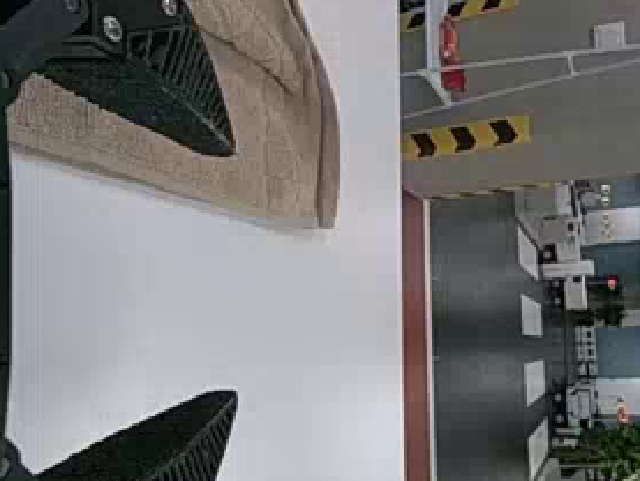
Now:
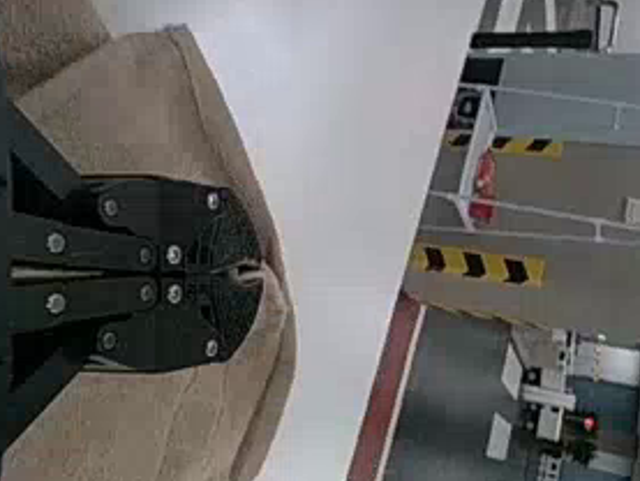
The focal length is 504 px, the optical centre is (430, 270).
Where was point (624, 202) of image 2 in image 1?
[592, 32]
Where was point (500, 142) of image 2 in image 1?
[455, 9]
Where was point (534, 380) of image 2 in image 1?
[550, 257]
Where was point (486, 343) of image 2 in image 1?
[494, 232]
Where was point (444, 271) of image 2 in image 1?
[436, 153]
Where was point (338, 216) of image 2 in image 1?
[332, 19]
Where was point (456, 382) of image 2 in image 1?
[477, 270]
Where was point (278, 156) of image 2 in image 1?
out of view
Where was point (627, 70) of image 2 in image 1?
out of view
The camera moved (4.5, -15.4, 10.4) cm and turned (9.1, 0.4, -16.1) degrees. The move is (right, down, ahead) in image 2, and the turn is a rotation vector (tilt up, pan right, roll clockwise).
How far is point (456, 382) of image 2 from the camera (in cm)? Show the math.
Match in image 1: (477, 270)
Lens distortion: small
Corrected for the turn = (477, 270) rotated by (-9.1, -0.4, 16.1) degrees = (461, 362)
Parallax in y = 362 - 382 = -20 px
Pixels from centre = 362 - 270 = 92 px
Depth = (focal length * move down - pixels from centre * move ahead) / parallax = (504 * (-15.4) - 92 * 10.4) / (-20) = (-7761.6 - 956.8) / (-20) = -8718.4 / (-20) = 435.9 cm
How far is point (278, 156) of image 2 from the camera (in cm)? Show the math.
Match in image 1: out of view, so can't triangulate
Estimated depth: about 38.6 cm
